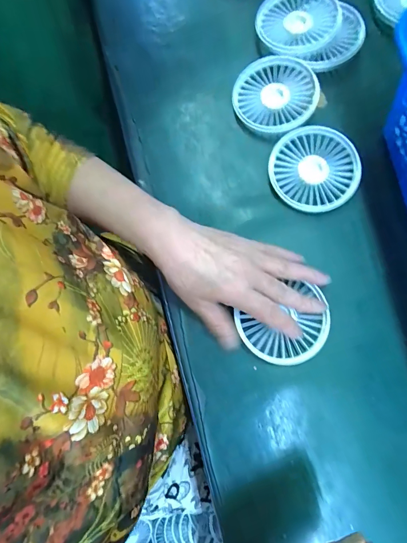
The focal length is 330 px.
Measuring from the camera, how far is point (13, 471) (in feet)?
0.530

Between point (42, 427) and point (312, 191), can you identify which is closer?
point (42, 427)

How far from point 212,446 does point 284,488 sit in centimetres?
7.4

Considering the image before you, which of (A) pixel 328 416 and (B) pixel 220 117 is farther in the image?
(B) pixel 220 117

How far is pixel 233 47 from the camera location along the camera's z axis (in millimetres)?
383

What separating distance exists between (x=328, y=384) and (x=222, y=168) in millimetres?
244

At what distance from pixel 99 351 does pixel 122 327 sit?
0.087ft

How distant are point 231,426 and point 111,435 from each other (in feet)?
0.417

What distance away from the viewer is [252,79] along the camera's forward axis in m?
0.375

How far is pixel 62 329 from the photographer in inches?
7.70

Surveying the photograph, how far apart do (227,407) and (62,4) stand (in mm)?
493

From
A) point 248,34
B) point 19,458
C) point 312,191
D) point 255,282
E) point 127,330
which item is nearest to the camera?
point 19,458

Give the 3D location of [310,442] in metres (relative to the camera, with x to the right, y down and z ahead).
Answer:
(0.098, 0.156, 0.302)

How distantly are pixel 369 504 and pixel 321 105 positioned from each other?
392 mm

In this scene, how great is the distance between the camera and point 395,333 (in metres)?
0.319

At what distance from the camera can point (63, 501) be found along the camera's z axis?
195 mm

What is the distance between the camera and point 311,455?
0.300 metres

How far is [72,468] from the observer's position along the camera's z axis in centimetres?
19.8

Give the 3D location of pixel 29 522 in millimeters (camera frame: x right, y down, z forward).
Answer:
(-93, 135, 178)

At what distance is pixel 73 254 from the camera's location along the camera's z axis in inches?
8.97

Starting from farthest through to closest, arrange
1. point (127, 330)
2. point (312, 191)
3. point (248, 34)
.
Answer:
point (248, 34) → point (312, 191) → point (127, 330)

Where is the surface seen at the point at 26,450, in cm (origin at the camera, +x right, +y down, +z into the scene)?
(-9.2, 9.3, 17.1)

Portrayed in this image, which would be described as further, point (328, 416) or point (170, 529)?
point (170, 529)
